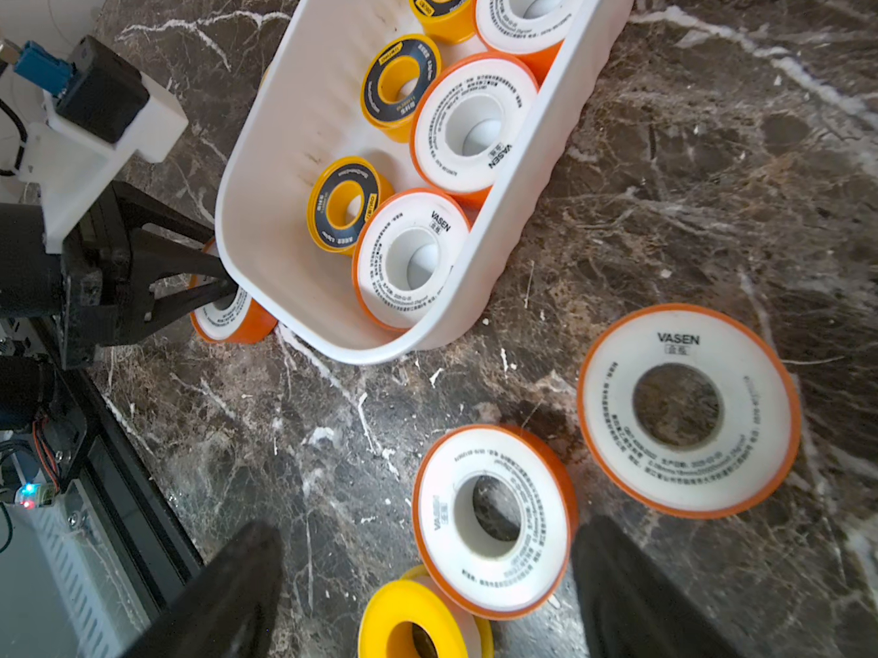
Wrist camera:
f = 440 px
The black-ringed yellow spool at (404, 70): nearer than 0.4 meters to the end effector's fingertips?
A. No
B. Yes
B.
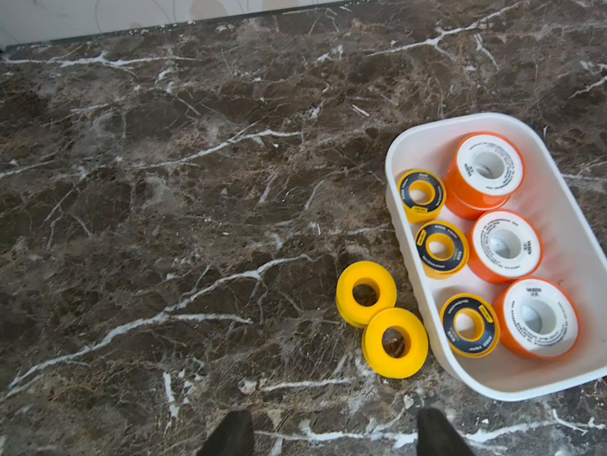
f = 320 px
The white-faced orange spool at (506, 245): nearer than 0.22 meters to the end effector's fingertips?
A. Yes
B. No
B.
